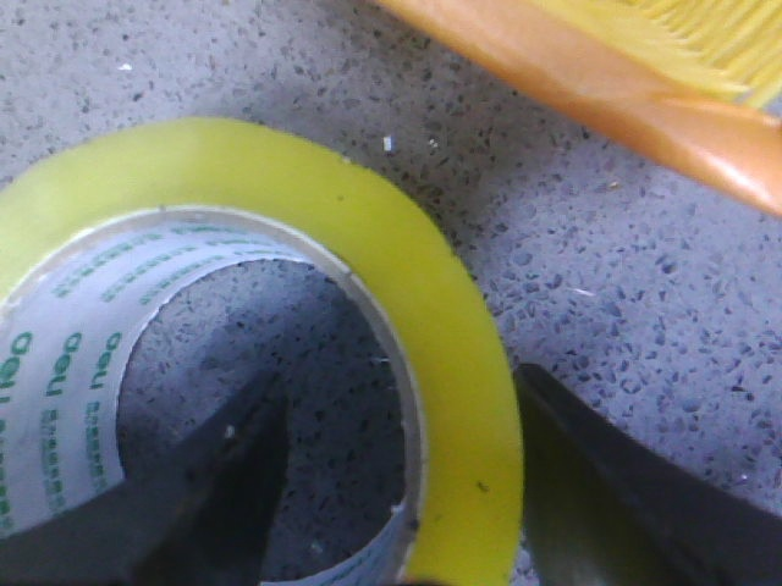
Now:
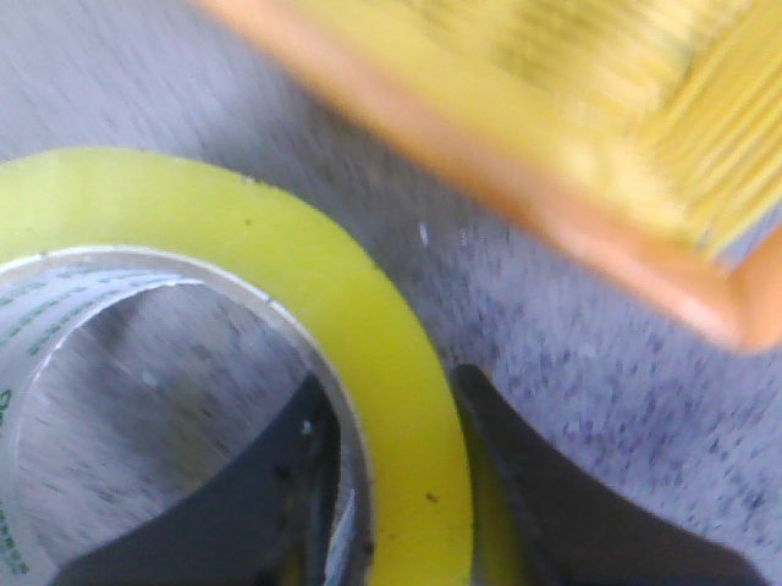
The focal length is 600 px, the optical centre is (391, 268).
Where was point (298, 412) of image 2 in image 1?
on the gripper
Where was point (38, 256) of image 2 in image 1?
moved
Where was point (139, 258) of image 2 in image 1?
moved
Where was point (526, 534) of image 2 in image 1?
on the gripper
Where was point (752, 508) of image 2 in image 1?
out of view
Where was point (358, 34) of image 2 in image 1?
out of view
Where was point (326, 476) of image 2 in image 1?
on the gripper
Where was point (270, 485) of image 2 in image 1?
on the gripper
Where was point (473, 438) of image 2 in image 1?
on the gripper
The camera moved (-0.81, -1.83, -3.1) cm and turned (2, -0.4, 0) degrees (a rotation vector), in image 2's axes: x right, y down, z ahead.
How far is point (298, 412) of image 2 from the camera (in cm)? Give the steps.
Match in image 1: it moves with the camera, so can't triangulate
Depth ~ 9.1 cm
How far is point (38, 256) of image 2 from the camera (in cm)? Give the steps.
Match in image 1: it moved, so can't triangulate
Depth ~ 8.6 cm
